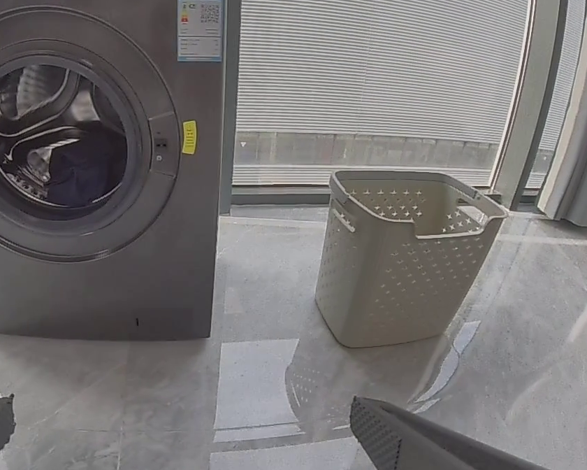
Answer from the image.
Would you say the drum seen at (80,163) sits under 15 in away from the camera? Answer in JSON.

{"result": false}

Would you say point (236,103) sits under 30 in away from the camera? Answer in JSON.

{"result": false}

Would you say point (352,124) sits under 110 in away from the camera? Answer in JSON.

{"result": true}

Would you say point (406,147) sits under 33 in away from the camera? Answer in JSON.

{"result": false}

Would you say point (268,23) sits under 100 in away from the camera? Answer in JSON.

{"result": true}

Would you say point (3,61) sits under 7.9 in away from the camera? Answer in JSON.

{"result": false}

